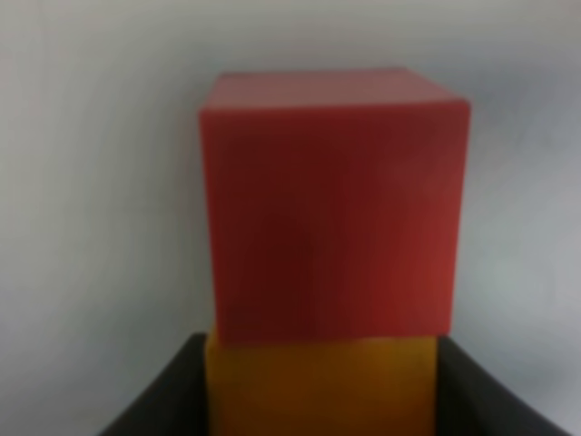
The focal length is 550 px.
Q1. How far is point (536,142) from me, looking through this camera?
(1) 12.3 centimeters
(2) 7.2 centimeters
A1. 1

Q2. Let me know the depth of the orange block @ (318,372).
(1) 19.9 centimeters
(2) 10.1 centimeters
(3) 5.1 centimeters
A2. 2

Q3. How far away does the red block @ (332,205) sit from the point where this was shot?
(1) 8.9 centimeters
(2) 45.7 centimeters
(3) 15.3 centimeters
(4) 26.5 centimeters
A3. 1

Q4. Can you tell me whether point (351,402) or point (557,281) is closer to the camera?
(1) point (557,281)
(2) point (351,402)
A4. 2

Q5. Let me know the depth of point (309,25).
(1) 23.6 centimeters
(2) 10.9 centimeters
(3) 5.0 centimeters
(4) 2.3 centimeters
A5. 2

Q6. Estimate the true distance between the red block @ (332,205) and point (351,402).
(1) 14.1 centimeters
(2) 3.9 centimeters
(3) 9.2 centimeters
(4) 6.0 centimeters
A6. 2

